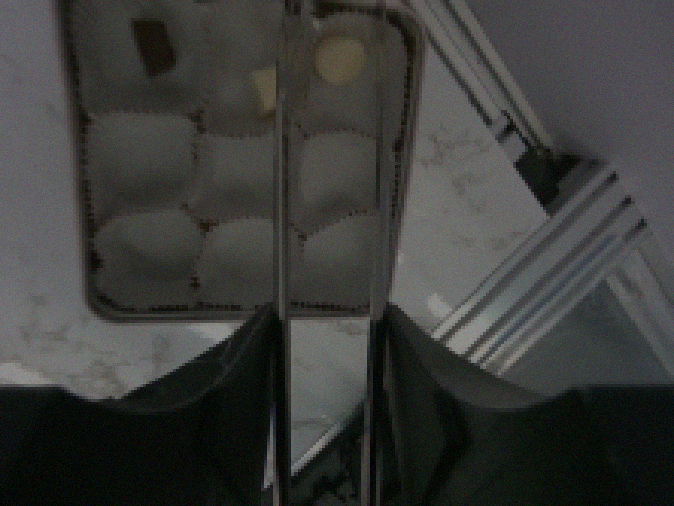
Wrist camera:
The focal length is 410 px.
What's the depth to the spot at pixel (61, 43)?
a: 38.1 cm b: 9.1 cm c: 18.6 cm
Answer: c
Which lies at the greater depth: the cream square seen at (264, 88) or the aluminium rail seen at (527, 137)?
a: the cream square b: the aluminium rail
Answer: b
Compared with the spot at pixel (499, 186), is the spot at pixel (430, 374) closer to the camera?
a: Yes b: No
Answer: a
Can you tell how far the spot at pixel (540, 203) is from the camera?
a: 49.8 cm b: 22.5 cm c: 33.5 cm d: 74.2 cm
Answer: c
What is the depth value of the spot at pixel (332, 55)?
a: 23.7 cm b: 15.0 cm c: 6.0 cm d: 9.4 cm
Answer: a
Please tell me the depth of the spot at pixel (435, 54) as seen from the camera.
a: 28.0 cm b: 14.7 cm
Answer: a
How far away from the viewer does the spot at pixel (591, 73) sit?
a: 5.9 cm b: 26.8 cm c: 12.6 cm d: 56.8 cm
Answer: b
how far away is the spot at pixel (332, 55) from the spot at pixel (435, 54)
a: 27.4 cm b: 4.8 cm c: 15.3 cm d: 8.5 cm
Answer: d
